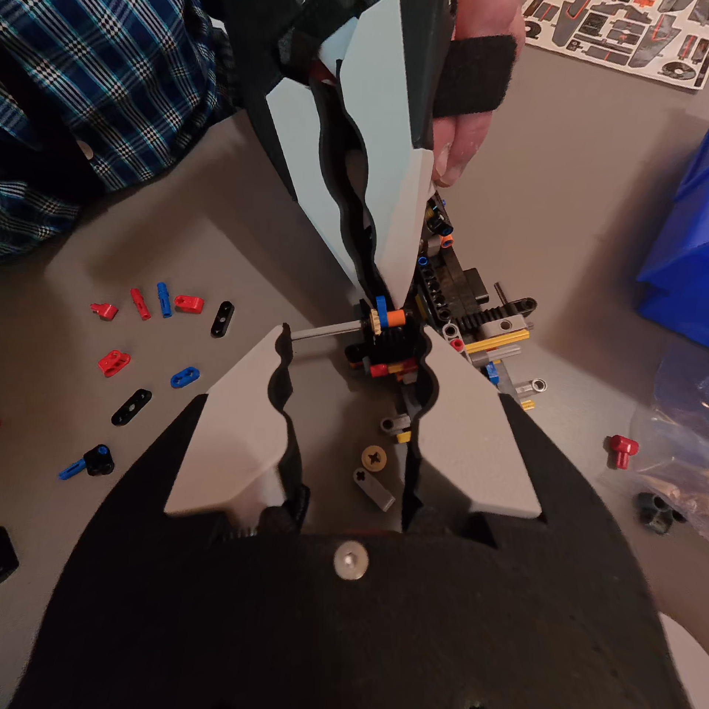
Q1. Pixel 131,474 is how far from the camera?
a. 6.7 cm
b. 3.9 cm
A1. a. 6.7 cm

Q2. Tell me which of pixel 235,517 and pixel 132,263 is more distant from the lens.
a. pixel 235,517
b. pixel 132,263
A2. b. pixel 132,263

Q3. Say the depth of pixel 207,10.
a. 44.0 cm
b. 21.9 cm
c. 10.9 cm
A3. b. 21.9 cm

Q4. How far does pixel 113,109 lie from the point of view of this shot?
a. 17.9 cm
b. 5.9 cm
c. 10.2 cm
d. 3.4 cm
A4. a. 17.9 cm

